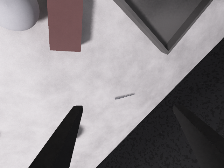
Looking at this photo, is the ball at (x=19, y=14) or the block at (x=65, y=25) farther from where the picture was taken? block
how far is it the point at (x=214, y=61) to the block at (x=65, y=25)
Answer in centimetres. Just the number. 51.7
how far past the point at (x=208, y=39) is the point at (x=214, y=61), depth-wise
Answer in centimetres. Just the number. 12.6
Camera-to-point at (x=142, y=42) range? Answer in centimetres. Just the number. 27.8
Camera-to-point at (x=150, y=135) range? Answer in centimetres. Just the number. 50.0
